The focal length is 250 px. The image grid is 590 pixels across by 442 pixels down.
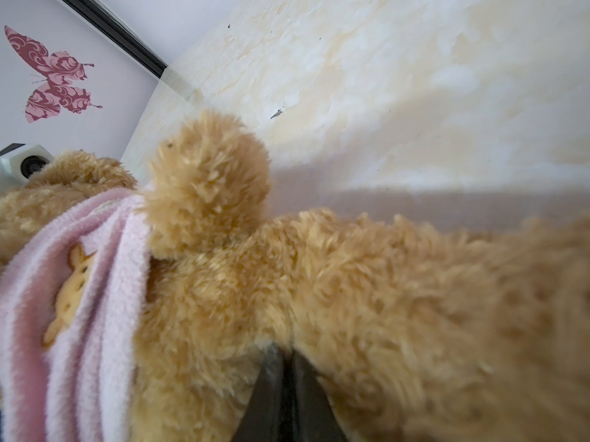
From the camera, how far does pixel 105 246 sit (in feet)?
0.34

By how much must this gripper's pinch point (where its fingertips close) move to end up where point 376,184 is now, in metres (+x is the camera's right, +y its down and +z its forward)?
(0.050, -0.066, 0.043)

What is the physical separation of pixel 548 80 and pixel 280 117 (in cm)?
17.0

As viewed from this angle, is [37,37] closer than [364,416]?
No

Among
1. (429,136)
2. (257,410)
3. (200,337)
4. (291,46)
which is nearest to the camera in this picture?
(257,410)

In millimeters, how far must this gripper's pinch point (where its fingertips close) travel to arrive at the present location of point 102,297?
76

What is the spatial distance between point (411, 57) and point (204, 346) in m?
0.19

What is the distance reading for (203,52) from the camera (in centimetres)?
46.2

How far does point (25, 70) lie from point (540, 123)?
821 millimetres

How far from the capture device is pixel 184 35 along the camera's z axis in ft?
1.88

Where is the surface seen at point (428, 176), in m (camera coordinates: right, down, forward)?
(0.065, -0.021, 0.124)

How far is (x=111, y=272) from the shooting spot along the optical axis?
100 mm

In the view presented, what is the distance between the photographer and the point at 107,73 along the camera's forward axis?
599 mm

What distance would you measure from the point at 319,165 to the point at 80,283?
0.14 m

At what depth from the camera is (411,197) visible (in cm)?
12.6

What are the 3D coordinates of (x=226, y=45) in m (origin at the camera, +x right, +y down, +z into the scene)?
(-0.112, -0.269, 0.390)

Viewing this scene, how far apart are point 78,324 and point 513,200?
177mm

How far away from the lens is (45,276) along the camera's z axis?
10.4cm

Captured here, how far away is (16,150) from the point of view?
20.6 centimetres

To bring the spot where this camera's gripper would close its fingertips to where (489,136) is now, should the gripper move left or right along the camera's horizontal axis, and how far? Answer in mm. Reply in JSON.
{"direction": "right", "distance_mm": 92}

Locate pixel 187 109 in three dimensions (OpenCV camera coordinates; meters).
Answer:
(-0.179, -0.174, 0.397)

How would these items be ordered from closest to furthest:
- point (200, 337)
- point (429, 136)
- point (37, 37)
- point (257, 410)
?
point (257, 410) < point (200, 337) < point (429, 136) < point (37, 37)

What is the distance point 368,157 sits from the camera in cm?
14.9

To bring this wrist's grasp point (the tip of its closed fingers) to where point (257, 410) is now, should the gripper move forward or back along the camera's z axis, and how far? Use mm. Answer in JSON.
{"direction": "back", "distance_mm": 33}

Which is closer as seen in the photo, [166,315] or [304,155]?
[166,315]

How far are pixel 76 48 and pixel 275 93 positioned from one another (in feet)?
2.12

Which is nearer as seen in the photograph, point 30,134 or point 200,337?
point 200,337
